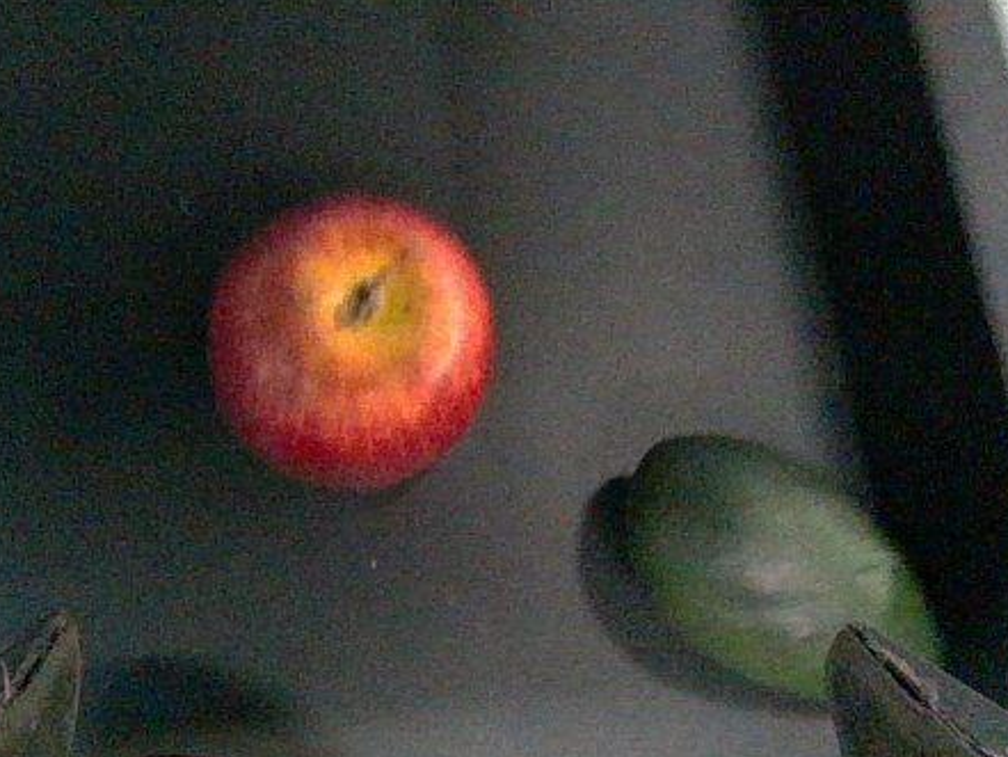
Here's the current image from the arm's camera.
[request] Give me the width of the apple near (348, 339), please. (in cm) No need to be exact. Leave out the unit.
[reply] 7
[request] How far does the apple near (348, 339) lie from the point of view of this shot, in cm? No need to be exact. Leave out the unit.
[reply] 22
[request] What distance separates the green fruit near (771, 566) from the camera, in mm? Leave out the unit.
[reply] 232
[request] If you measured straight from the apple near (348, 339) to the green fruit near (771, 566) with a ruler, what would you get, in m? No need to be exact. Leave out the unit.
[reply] 0.12
